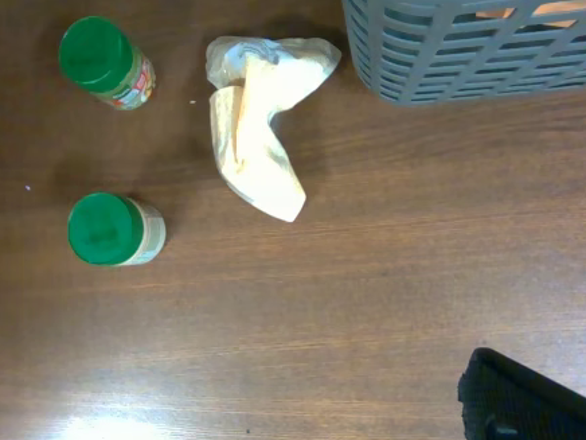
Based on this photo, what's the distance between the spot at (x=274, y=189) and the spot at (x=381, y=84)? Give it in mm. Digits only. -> 123
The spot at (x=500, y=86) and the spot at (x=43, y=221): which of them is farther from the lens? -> spot at (x=43, y=221)
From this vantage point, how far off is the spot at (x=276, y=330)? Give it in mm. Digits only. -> 432
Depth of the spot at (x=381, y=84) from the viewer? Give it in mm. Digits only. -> 359
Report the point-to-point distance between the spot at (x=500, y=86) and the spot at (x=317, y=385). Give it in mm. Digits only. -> 306
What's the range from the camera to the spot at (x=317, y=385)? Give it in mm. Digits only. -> 424
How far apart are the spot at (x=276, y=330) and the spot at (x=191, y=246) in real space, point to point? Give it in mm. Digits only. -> 121
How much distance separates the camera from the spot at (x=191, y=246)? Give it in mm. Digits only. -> 448
